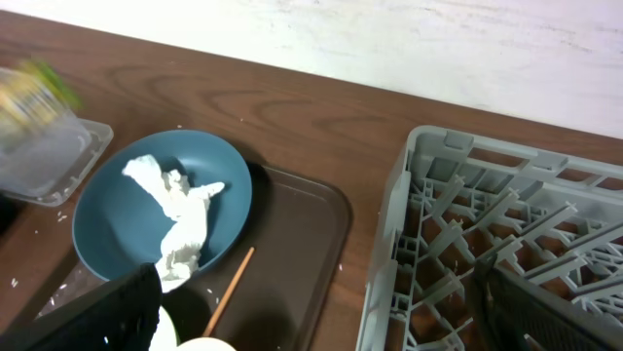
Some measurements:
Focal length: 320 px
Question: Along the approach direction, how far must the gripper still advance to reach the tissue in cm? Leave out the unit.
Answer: 25.9

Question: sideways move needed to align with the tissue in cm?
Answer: left 15.3

